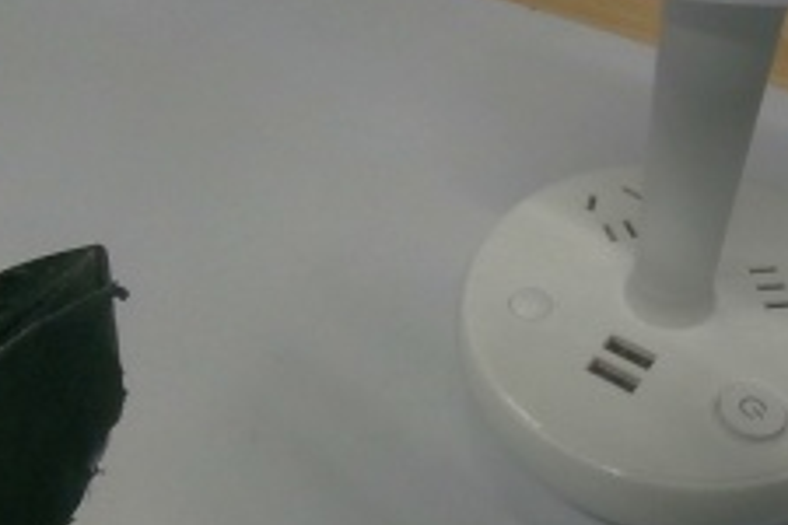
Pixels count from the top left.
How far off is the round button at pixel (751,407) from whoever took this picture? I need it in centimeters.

18.3 cm.

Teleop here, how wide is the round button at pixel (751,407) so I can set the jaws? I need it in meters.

The round button at pixel (751,407): about 0.016 m.

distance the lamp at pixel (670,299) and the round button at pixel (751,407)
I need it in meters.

Best guess: 0.033 m.

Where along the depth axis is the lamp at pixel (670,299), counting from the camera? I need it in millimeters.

The camera is 200 mm from the lamp at pixel (670,299).

